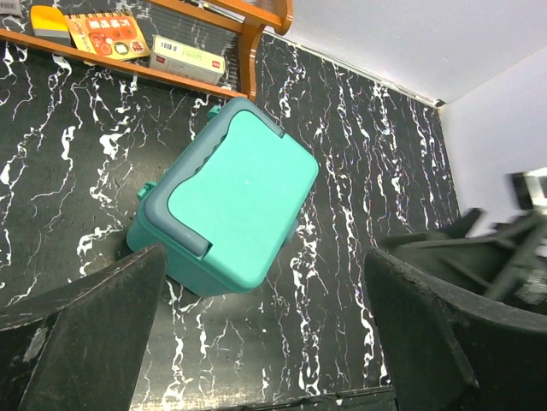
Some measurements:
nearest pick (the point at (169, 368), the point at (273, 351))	the point at (169, 368)
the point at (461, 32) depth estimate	30.7 inches
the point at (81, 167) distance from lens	17.8 inches
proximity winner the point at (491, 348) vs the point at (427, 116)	the point at (491, 348)
